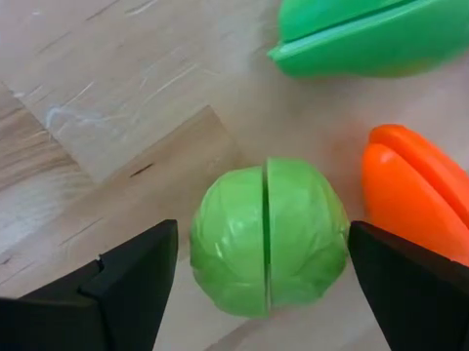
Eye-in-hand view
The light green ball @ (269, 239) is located 0.023 m from the end effector's fingertips.
